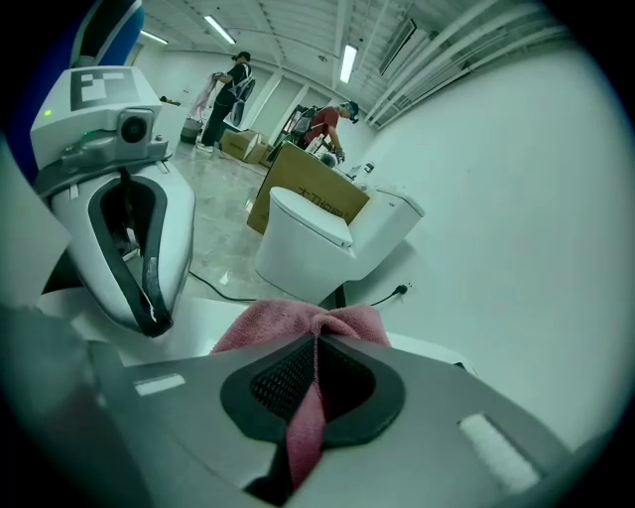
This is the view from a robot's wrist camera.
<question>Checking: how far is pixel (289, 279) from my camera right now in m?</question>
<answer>around 0.732 meters</answer>
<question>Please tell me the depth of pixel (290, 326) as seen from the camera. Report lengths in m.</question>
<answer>around 0.116 meters</answer>
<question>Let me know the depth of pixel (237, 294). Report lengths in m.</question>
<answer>around 0.611 meters</answer>
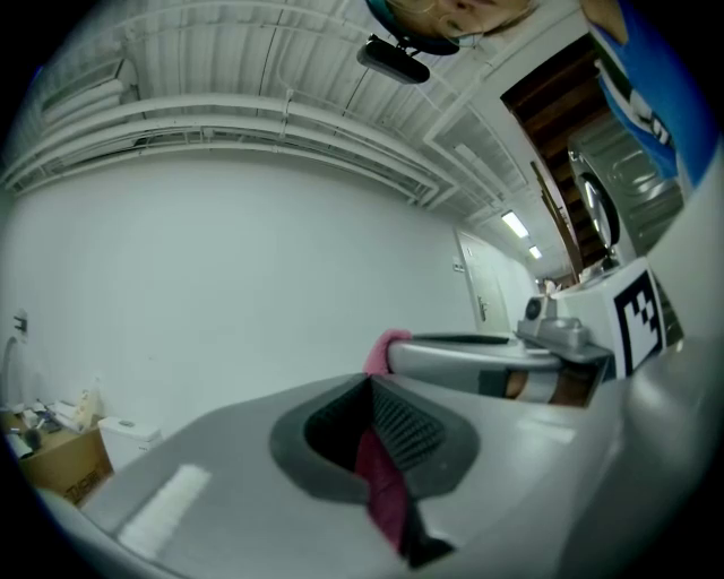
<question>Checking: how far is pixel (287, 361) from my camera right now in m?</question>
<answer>around 0.879 meters</answer>
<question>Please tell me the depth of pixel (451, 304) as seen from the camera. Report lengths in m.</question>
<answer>around 1.724 meters</answer>
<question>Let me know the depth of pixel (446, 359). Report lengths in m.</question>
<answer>around 0.096 meters</answer>
